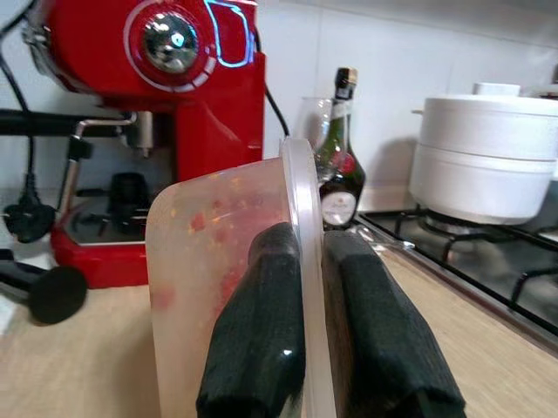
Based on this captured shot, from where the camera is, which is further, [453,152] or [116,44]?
[453,152]

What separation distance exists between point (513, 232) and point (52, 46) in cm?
59.4

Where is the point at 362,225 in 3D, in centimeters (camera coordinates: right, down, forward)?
(12.8, 2.8, 56.0)

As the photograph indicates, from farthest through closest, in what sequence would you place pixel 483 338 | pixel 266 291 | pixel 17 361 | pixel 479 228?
pixel 479 228
pixel 483 338
pixel 17 361
pixel 266 291

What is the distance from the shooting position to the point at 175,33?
0.30 meters

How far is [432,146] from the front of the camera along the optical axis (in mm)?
528

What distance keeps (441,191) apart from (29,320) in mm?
514

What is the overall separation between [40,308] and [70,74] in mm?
198

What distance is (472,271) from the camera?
42.6 cm

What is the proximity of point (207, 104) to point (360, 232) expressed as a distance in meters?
0.31

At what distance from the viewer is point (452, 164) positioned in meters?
0.50

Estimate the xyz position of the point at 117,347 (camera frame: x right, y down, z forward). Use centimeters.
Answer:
(-12.7, 10.9, 27.5)

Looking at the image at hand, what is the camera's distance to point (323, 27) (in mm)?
557

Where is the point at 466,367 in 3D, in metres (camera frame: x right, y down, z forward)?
(0.149, 0.128, 0.283)

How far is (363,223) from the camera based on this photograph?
23.03 inches

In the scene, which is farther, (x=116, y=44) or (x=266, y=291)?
(x=116, y=44)

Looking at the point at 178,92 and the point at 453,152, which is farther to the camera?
the point at 453,152

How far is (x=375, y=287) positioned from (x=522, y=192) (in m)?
0.52

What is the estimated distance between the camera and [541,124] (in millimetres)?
454

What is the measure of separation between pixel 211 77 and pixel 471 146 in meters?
0.36

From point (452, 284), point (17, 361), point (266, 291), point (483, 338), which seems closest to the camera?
point (266, 291)

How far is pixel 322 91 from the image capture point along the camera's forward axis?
591 mm

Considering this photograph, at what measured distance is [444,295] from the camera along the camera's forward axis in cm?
39.3
